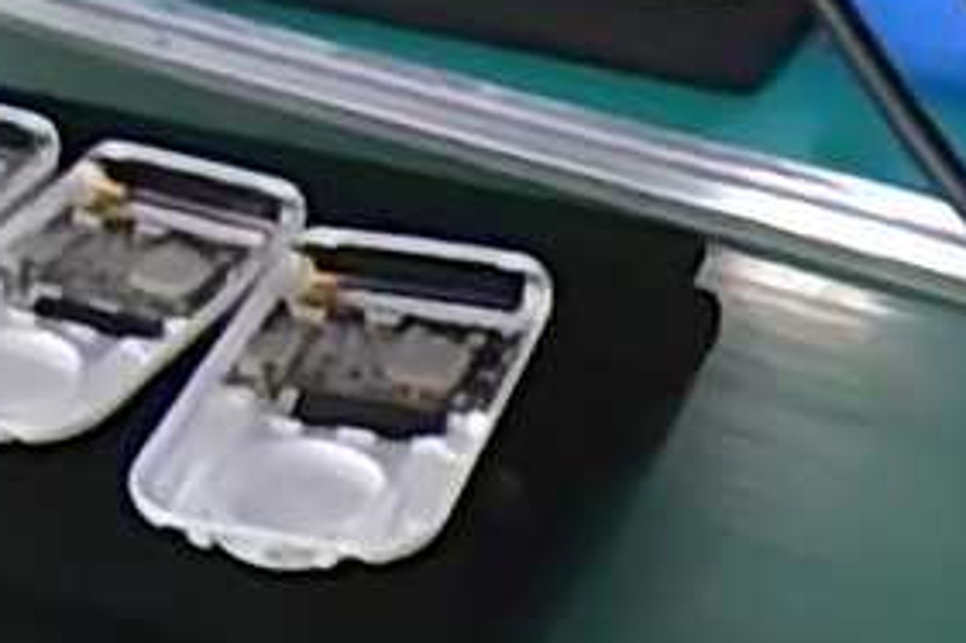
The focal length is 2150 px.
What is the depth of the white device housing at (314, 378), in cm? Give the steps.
Edge pixels: (432, 237), (255, 569)
Actual size ≈ 11.6 cm
Apparent size = √((432 − 255)² + (569 − 237)²) = 376 px
Distance = focal length × actual size / apparent size = 2150 × 11.6 / 376 = 66.3 cm
